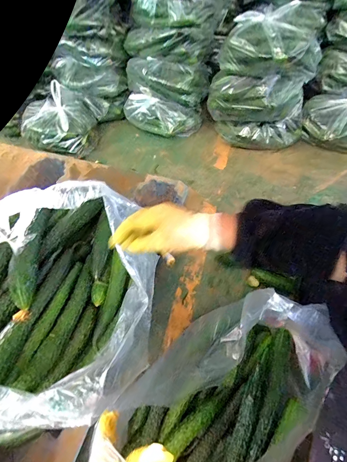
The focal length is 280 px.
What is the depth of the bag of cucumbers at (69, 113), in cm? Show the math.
Edge pixels: (24, 109), (97, 142)
Real size ≈ 33.7 cm
Apparent size = sqrt((97 - 24)^2 + (142 - 109)^2) = 80 px
Distance from the camera = focal length * real size / apparent size = 280 * 33.7 / 80 = 118.0 cm
